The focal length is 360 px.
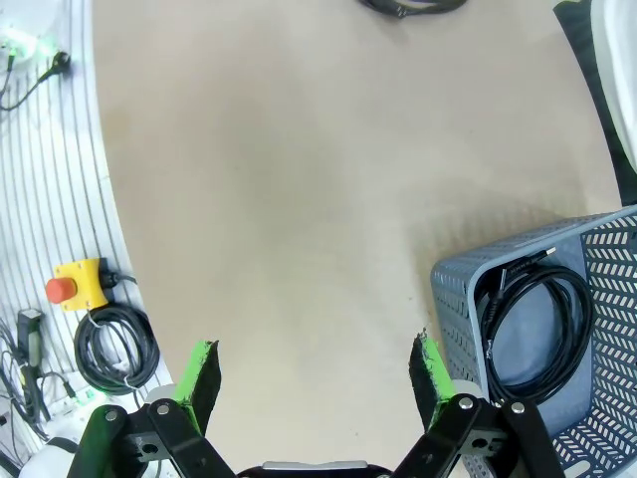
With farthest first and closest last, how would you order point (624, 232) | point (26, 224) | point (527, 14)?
point (26, 224), point (527, 14), point (624, 232)

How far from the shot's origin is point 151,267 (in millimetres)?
361

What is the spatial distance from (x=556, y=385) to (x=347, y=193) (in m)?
0.33

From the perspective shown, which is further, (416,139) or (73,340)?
(73,340)

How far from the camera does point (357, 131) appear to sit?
1.148 ft

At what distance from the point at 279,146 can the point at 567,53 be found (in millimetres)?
394

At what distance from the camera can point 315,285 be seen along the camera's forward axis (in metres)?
0.36

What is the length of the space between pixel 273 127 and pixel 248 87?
0.05 metres

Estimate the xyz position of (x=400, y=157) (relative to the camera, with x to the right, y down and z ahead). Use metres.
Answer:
(0.083, -0.090, 0.351)

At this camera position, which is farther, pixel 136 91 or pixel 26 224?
pixel 26 224

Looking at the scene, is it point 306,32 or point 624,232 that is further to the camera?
point 306,32

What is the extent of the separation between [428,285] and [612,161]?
12.18 inches

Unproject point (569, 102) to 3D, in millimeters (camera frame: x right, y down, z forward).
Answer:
(310, -179, 342)

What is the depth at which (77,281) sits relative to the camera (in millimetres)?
453

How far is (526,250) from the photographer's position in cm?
23.2

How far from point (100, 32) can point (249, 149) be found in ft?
0.91

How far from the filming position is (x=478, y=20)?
0.34 meters

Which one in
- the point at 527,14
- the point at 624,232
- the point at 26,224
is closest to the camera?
the point at 624,232

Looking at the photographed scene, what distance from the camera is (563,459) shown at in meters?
0.31

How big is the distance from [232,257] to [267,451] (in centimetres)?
23.1

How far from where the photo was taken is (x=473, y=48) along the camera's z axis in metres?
0.34

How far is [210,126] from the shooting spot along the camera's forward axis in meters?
0.35

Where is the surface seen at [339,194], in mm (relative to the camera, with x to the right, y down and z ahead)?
(21, -51, 354)
